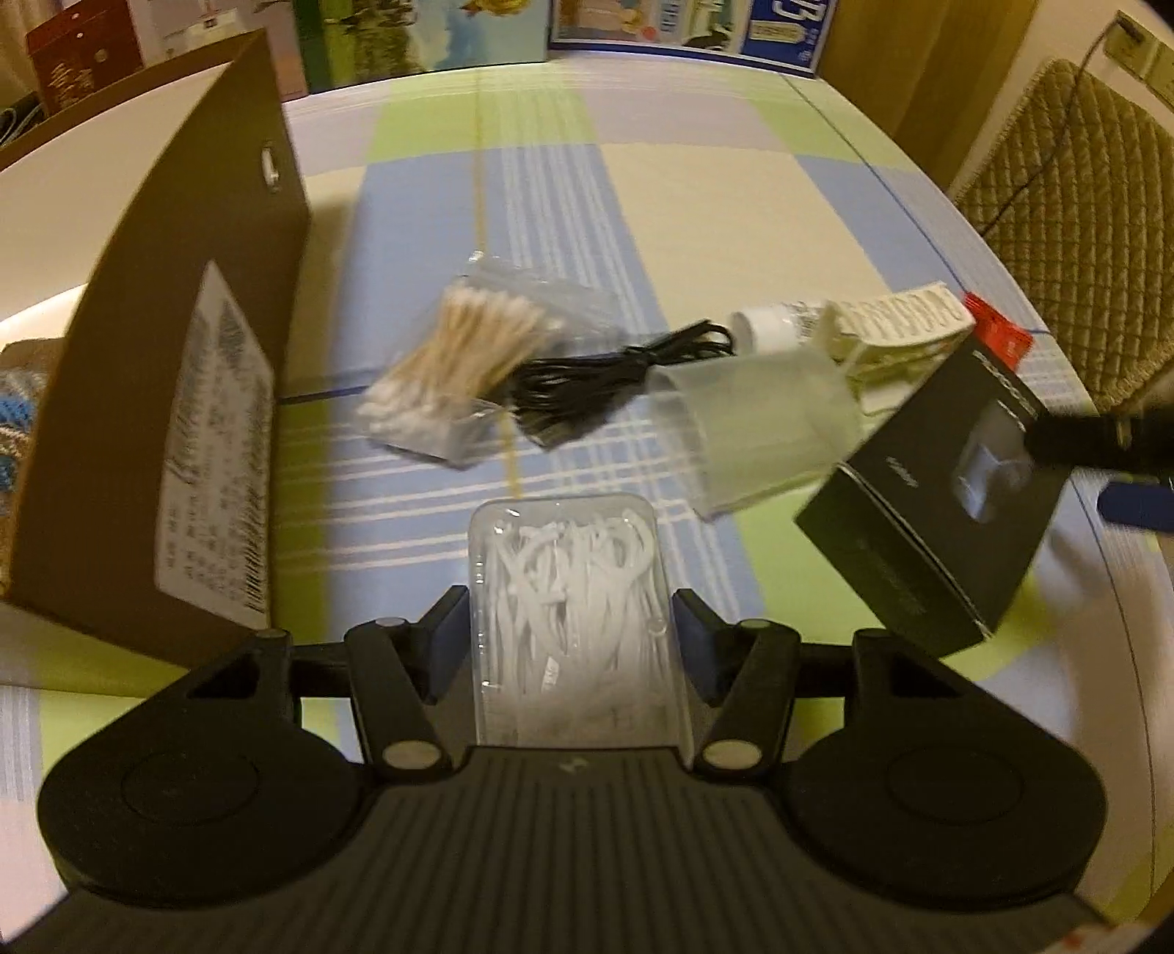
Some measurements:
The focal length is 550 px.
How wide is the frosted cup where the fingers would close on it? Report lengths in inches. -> 2.1 inches
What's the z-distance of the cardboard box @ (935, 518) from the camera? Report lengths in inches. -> 5.8 inches
